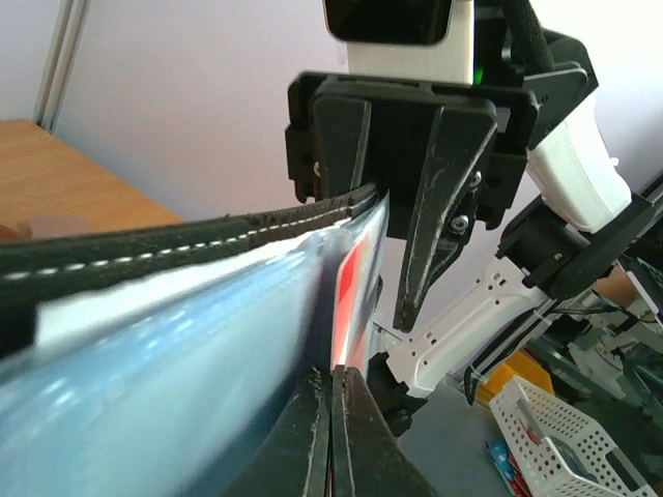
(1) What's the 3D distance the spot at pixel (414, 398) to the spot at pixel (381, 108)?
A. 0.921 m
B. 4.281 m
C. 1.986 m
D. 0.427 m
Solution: D
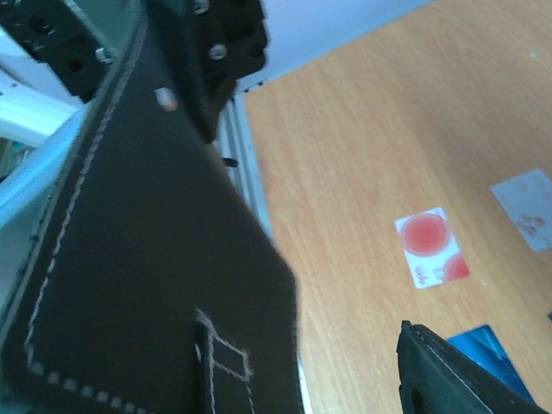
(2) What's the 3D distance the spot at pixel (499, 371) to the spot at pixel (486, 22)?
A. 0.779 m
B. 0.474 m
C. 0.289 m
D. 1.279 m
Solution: B
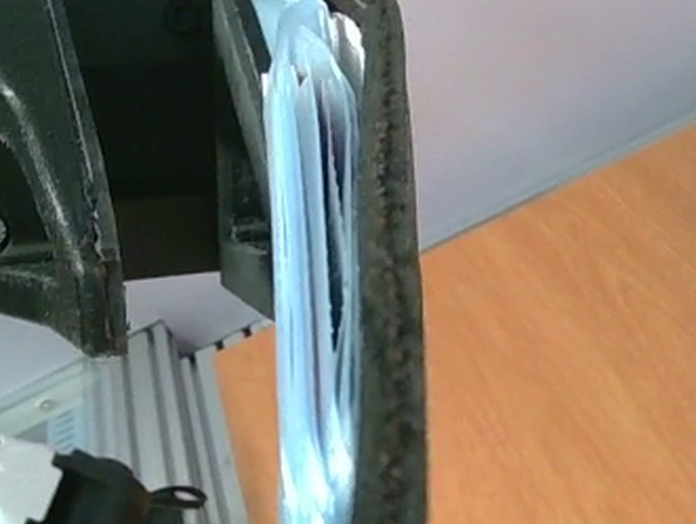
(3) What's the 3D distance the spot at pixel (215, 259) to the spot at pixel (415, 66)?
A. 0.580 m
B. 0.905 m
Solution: A
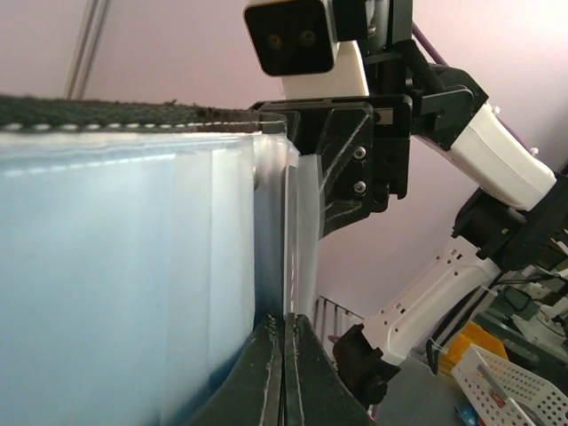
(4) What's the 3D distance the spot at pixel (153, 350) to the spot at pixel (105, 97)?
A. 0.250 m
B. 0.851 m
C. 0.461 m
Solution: B
